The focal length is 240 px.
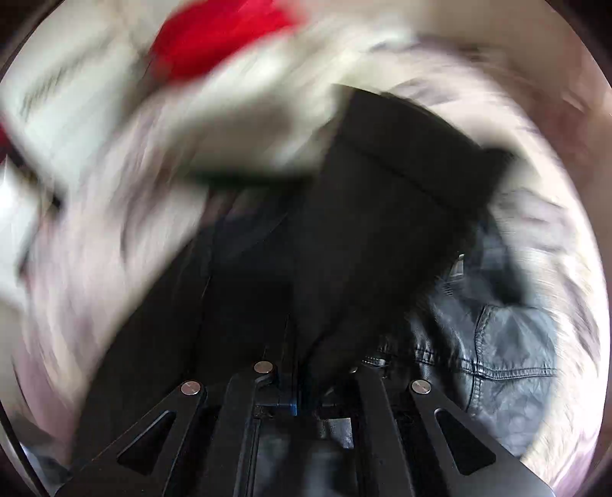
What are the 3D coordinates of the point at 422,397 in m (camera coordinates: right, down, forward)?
(0.039, 0.047, 0.059)

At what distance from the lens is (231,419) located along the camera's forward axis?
5.3 cm

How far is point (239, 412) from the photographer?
56 mm

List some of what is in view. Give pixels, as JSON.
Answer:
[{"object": "white cloth", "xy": [95, 114]}, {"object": "jacket", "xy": [382, 213]}]

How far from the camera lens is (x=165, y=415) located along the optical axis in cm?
5.1

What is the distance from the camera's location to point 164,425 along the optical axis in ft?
0.158

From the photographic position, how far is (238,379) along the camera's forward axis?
73mm

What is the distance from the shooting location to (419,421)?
0.050 metres

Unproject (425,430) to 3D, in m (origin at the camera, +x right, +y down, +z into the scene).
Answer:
(0.034, 0.049, 0.045)

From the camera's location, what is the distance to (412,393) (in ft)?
0.202

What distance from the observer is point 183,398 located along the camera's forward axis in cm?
5.9
